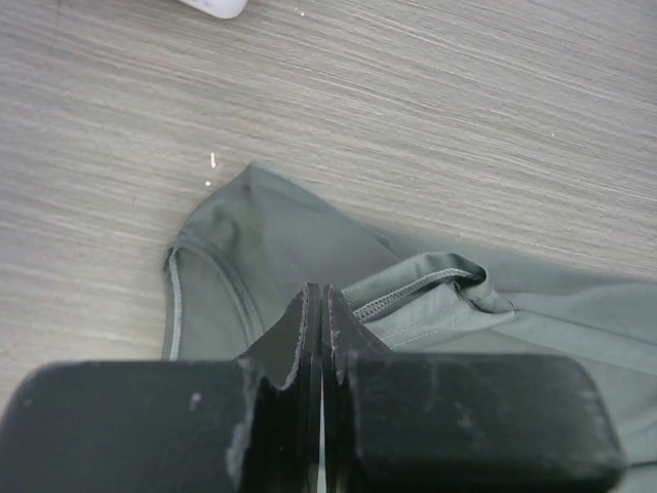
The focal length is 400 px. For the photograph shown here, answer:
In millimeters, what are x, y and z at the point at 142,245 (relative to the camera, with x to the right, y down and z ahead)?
(-125, -2, 267)

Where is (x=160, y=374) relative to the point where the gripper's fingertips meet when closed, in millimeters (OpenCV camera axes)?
(-11, -8, -116)

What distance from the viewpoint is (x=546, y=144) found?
354mm

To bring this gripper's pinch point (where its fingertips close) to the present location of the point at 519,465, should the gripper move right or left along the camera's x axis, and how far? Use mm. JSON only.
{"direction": "right", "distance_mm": 17}

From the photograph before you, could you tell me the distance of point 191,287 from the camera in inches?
10.60

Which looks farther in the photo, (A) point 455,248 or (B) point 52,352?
(A) point 455,248

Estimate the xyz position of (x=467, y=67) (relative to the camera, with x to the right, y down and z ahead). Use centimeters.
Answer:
(12.1, -15.9, 35.0)

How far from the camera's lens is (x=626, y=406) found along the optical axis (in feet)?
1.04

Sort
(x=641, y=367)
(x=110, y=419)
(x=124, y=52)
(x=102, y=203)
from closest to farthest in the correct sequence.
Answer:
(x=110, y=419), (x=102, y=203), (x=124, y=52), (x=641, y=367)

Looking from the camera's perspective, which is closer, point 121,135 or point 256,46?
point 121,135

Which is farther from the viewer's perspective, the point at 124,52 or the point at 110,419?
the point at 124,52

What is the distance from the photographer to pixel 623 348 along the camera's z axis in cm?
30.6

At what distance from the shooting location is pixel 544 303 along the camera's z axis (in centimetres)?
29.5

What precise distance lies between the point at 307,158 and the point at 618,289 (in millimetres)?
265

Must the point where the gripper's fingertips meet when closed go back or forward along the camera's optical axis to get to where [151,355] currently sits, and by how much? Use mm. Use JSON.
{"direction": "forward", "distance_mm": 108}

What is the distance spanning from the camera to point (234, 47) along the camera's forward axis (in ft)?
1.00

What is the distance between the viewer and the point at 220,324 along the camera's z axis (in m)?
0.27

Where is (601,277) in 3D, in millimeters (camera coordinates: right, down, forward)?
(232, 25, 342)

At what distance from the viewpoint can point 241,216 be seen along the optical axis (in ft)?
0.93

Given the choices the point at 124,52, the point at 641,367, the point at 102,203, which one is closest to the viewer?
the point at 102,203

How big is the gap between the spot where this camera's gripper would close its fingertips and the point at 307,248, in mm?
118

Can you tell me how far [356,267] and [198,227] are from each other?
4.38 inches

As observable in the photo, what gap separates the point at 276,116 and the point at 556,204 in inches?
9.75

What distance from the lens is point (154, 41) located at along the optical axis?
0.29m

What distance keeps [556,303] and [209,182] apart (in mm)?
268

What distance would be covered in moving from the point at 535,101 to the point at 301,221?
9.91 inches

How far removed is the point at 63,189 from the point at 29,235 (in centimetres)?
3.6
